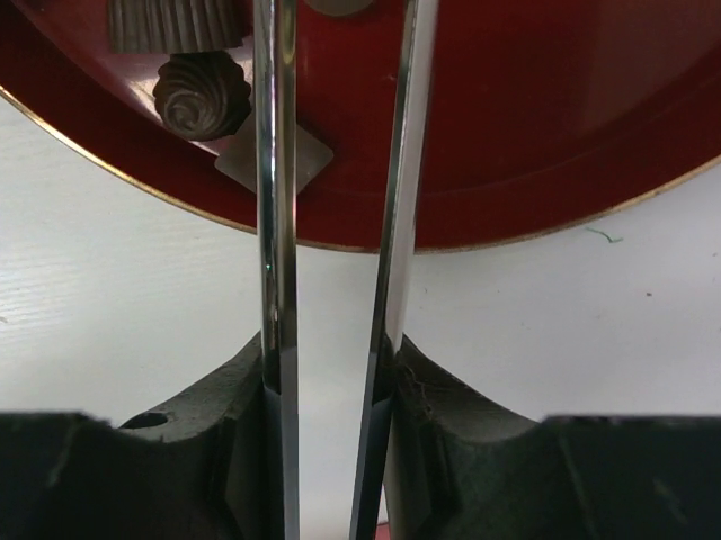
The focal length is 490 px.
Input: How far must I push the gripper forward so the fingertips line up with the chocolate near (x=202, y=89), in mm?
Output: 47 millimetres
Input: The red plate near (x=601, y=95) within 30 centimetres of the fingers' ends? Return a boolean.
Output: true
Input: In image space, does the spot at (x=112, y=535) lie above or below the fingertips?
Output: below
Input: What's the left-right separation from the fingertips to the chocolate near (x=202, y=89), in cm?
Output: 3.6 centimetres to the left
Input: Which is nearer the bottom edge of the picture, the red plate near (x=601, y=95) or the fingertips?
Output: the fingertips
